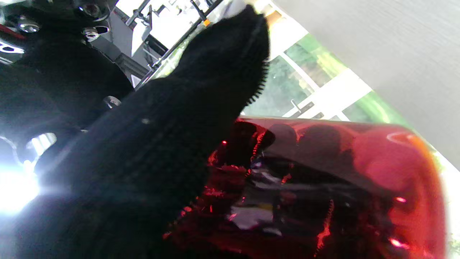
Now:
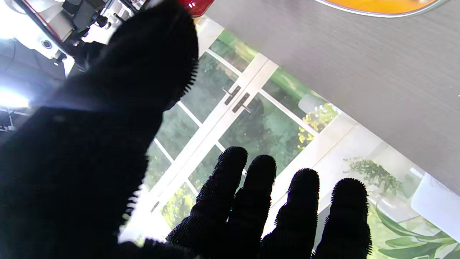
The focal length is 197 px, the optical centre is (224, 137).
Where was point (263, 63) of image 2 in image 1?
[351, 81]
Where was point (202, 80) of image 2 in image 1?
[269, 86]
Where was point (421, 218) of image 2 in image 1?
out of view
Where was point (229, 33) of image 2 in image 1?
[313, 40]
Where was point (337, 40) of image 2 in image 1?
out of view
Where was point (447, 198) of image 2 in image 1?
out of view
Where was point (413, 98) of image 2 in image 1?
out of view
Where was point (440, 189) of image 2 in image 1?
out of view
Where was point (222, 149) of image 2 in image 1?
hidden
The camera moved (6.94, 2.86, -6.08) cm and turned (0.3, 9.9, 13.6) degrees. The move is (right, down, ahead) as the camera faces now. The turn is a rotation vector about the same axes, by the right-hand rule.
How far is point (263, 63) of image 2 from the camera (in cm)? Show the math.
In image 1: (351, 81)
Lens distortion: small
Corrected for the turn = (351, 81) rotated by (-0.3, -9.9, -13.6) degrees = (293, 65)
Disparity in x = 293 - 263 = 30 px
Pixels from centre = 293 - 224 = 69 px
Depth = (focal length * move right - pixels from centre * move ahead) / disparity = (197 * 6.94 - 69 * (-6.08)) / 30 = (1367.18 - (-419.52)) / 30 = 1786.7 / 30 = 59.6 cm
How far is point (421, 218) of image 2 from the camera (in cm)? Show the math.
In image 1: out of view, so can't triangulate
Estimated depth ≈ 37.5 cm
